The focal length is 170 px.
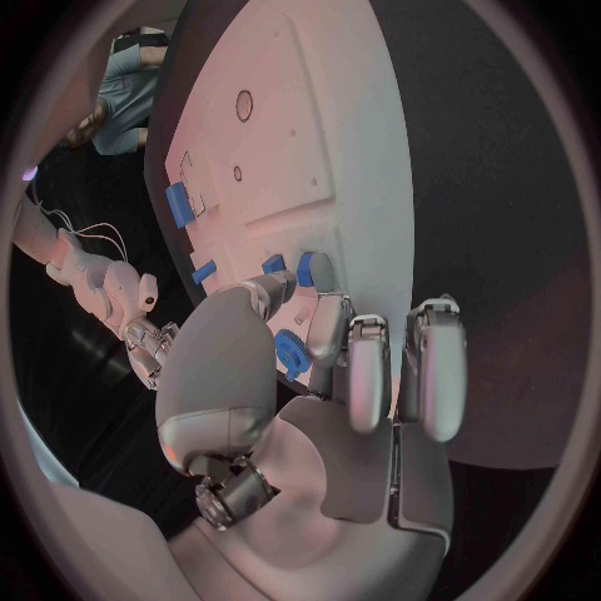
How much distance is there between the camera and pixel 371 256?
0.362ft

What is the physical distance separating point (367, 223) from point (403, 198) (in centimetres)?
2.7

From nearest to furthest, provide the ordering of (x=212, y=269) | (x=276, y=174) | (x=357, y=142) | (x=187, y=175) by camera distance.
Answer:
1. (x=357, y=142)
2. (x=276, y=174)
3. (x=187, y=175)
4. (x=212, y=269)

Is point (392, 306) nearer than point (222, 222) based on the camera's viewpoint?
Yes

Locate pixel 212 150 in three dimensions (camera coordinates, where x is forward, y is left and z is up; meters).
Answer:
(0.146, 0.101, 0.134)

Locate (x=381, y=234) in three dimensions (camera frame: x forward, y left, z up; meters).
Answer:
(0.100, -0.050, 0.034)

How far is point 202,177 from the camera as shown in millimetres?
164

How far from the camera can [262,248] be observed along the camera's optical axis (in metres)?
0.167

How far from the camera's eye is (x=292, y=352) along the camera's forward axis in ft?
0.740

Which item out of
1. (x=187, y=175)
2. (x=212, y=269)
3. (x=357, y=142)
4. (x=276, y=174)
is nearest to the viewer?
(x=357, y=142)

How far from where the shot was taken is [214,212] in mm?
201

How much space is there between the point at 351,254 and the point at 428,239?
5.4 cm

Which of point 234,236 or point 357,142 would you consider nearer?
point 357,142

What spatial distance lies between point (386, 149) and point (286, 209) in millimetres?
80

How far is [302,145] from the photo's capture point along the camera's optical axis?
3.78 inches

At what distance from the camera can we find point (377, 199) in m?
0.091

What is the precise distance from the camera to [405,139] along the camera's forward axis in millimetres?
66

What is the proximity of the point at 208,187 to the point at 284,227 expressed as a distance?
0.390 ft

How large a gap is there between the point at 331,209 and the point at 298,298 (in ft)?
0.295

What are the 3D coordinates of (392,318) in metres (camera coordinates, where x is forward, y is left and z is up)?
(0.122, -0.069, -0.011)

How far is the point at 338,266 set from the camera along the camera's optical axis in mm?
127

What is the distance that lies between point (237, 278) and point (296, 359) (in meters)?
0.125

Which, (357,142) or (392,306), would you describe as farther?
(392,306)
